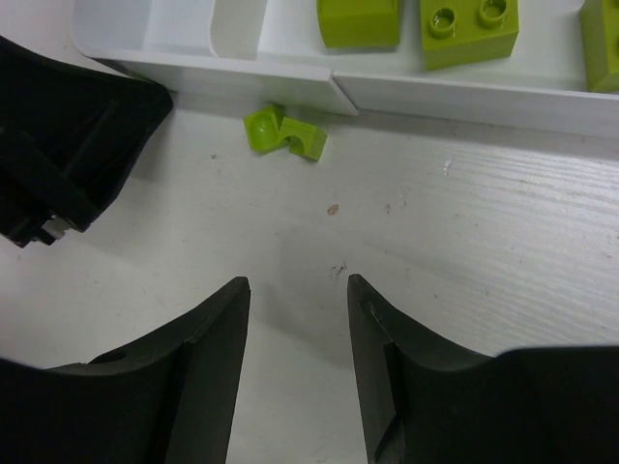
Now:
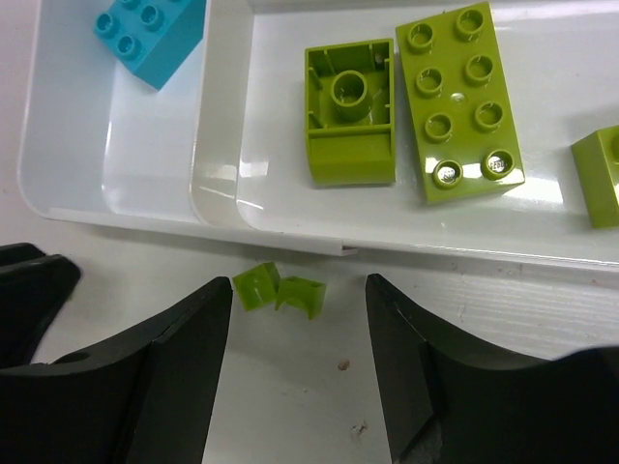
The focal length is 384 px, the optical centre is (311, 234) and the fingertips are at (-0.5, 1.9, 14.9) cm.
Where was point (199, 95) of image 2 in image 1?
out of view
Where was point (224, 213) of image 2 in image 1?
[235, 49]
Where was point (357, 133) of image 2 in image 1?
out of view
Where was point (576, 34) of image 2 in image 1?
out of view
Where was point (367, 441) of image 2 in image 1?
[343, 279]
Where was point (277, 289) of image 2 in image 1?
[279, 128]
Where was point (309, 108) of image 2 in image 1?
out of view
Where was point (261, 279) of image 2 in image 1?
[267, 121]
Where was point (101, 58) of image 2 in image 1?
out of view
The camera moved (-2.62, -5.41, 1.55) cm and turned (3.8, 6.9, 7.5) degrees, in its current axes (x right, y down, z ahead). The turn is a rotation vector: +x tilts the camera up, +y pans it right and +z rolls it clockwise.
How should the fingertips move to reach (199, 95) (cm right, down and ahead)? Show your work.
Match in image 1: out of view, so can't triangulate
Depth ~ 13.3 cm
Right of the camera = (x - centre x) * depth / focal length = (199 - 311) * 13.3 / 384 = -3.9 cm
Down from the camera = (y - centre y) * depth / focal length = (95 - 234) * 13.3 / 384 = -4.8 cm
From the fingertips = (right, down, depth) - fingertips = (-3.9, -4.8, 13.3) - (-0.5, 1.9, 14.9) = (-3.4, -6.7, -1.6) cm
Would the fingertips close on that exact spot? no
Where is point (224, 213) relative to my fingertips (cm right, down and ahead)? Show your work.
Match in image 1: (235, 49)
Lens distortion: small
With the camera's turn undone = (235, 49) rotated by (-3.8, -6.9, -7.5) degrees = (166, 88)
Shift in y = 88 - 213 = -125 px
Pixels from centre = 88 - 234 = -146 px
Depth = (focal length * move down - pixels from centre * move ahead) / shift = (384 * (-5.41) - (-146) * 1.55) / (-125) = (-2077.44 - (-226.3)) / (-125) = -1851.14 / (-125) = 14.8 cm
Right of the camera = (x - centre x) * depth / focal length = (224 - 311) * 14.8 / 384 = -3.4 cm
Down from the camera = (y - centre y) * depth / focal length = (213 - 234) * 14.8 / 384 = -0.8 cm
From the fingertips = (right, down, depth) - fingertips = (-3.4, -0.8, 14.8) - (-0.5, 1.9, 14.9) = (-2.9, -2.7, -0.1) cm
Would the fingertips close on that exact spot? no
